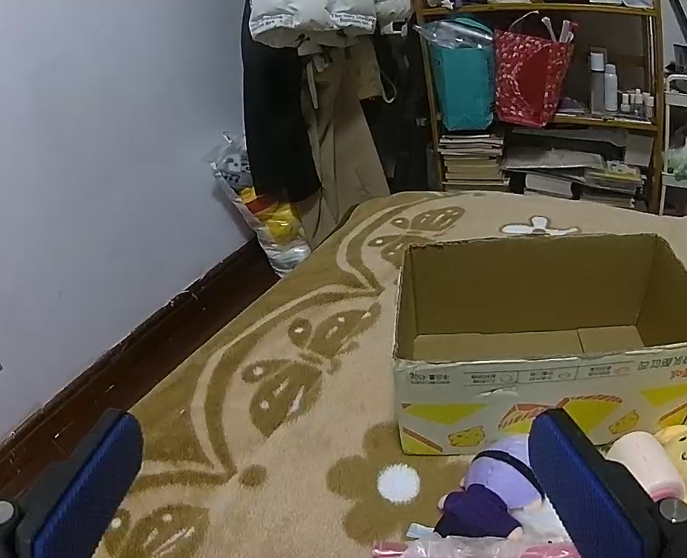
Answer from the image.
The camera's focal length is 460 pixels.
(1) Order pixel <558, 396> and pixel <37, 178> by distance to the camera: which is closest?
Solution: pixel <558, 396>
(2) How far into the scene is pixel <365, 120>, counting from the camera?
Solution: 50.2 inches, roughly.
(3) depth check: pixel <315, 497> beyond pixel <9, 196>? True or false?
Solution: False.
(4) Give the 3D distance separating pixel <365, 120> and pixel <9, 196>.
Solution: ~38.5 inches
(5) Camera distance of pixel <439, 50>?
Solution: Around 43.5 inches.
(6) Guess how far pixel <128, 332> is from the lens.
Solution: That's 46.9 inches.
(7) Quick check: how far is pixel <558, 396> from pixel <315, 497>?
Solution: roughly 7.6 inches
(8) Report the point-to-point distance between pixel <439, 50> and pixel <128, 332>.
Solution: Somewhere around 45.7 inches.
